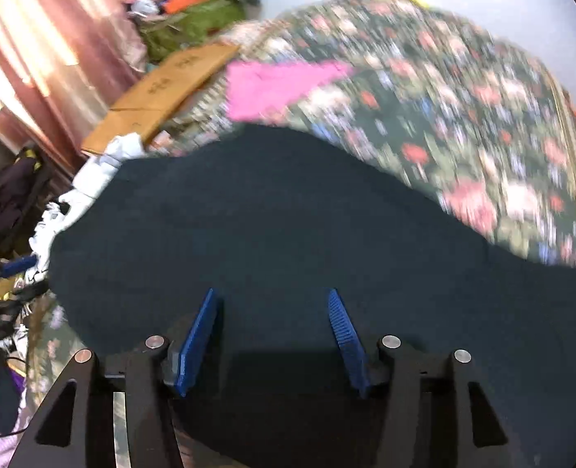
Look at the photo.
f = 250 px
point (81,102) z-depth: 38.4 inches
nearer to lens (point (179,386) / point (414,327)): point (179,386)
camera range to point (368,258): 5.5 inches
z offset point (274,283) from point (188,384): 2.7 inches
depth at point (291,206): 6.6 inches
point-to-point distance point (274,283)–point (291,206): 2.2 inches
